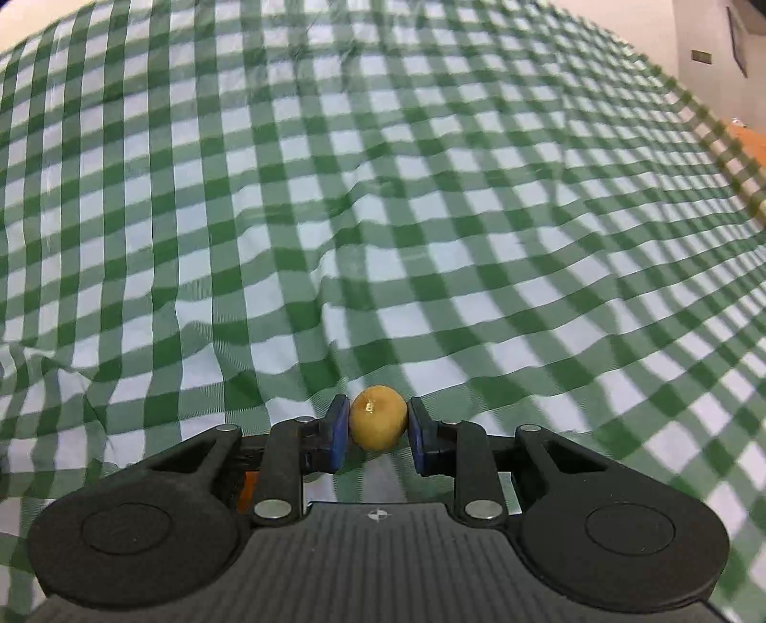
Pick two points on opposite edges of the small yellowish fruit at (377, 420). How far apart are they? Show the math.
Physical size ≈ 2.5 cm
Opposite edges: (377, 386), (377, 451)
Apparent size = 451 − 386 = 65 px
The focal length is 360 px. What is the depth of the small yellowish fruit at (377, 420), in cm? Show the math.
Depth = focal length × physical size ÷ apparent size = 360 × 2.5 ÷ 65 = 13.8 cm
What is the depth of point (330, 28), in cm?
34.6
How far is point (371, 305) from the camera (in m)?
0.26
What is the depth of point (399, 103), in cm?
37.7
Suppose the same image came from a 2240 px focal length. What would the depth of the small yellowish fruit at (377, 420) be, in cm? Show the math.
Depth = focal length × physical size ÷ apparent size = 2240 × 2.5 ÷ 65 = 86.2 cm
